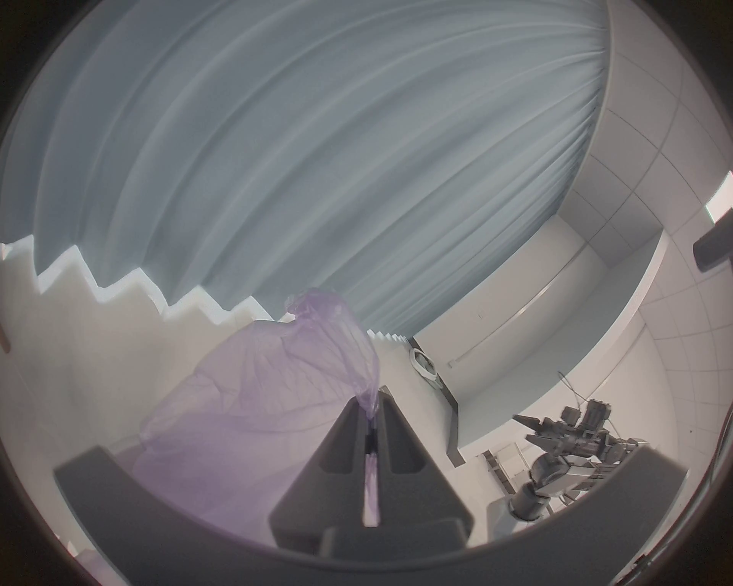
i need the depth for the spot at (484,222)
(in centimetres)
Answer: 101.8 centimetres.
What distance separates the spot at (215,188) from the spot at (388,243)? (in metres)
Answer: 0.587 metres.
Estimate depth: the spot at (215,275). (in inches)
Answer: 19.6 inches.
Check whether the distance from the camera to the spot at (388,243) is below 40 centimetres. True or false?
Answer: False.
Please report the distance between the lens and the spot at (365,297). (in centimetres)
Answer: 102.0 centimetres.
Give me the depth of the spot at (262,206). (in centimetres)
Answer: 43.5 centimetres.
